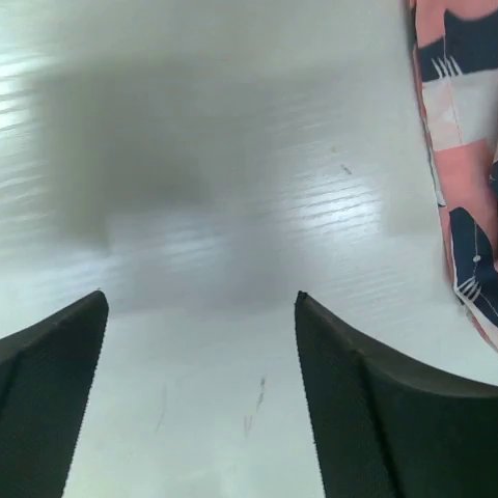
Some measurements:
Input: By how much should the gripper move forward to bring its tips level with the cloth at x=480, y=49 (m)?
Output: 0.078 m
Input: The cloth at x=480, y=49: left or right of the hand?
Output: Right
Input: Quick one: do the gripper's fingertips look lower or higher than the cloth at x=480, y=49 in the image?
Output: Lower
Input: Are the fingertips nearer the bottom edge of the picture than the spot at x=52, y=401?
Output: No
